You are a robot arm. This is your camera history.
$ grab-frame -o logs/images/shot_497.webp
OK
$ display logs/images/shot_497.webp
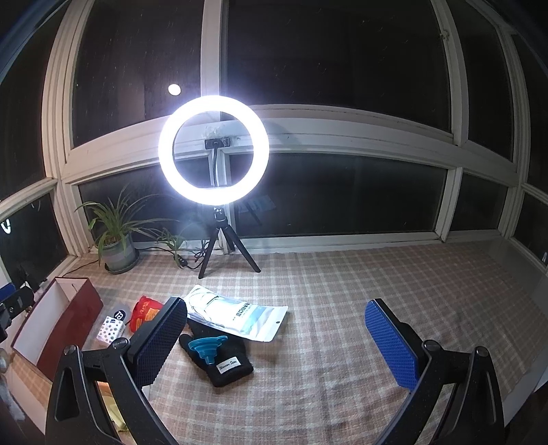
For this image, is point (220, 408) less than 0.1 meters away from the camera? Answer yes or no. no
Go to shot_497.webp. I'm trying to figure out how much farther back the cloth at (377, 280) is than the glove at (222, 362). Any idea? about 0.22 meters
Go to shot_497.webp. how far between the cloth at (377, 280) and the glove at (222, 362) about 0.46 meters
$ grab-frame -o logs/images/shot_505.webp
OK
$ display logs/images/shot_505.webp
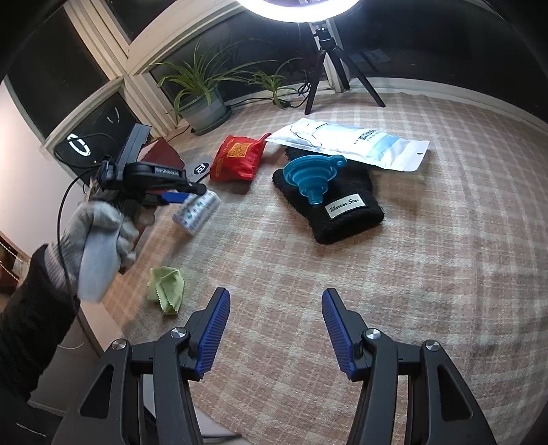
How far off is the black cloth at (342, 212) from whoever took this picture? about 0.21 meters
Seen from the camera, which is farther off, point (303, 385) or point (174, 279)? point (174, 279)
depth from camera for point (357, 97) about 0.40 meters
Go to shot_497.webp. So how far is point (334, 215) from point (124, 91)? about 0.85 meters
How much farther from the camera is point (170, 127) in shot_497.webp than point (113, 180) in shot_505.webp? 0.20 meters
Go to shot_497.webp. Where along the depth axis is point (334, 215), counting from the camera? about 0.71 meters
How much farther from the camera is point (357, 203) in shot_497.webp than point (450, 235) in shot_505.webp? 0.52 meters
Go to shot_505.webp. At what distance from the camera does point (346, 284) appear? about 0.20 meters
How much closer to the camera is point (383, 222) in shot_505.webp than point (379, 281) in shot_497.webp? 0.33 meters
